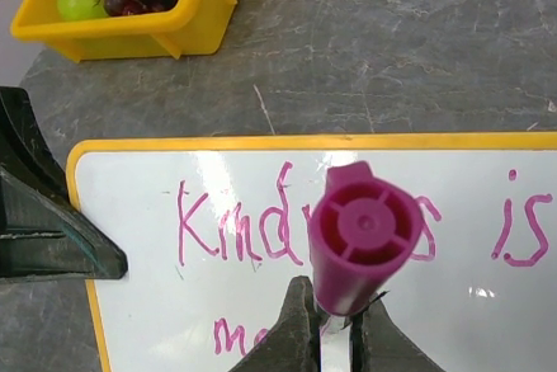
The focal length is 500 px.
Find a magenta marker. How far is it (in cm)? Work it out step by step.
Position in the image: (366, 225)
Edge pixels: (314, 213), (393, 272)
Span in pixels = sqrt((393 - 314)^2 + (272 - 213)^2) = 99 px
Physical span ≈ 1.3 cm
Distance from the camera = focal length * physical span / span in pixels = 500 * 1.3 / 99 = 6.6 cm
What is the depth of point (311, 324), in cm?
10.9
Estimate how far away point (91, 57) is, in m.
0.52
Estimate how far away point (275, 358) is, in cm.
9.0
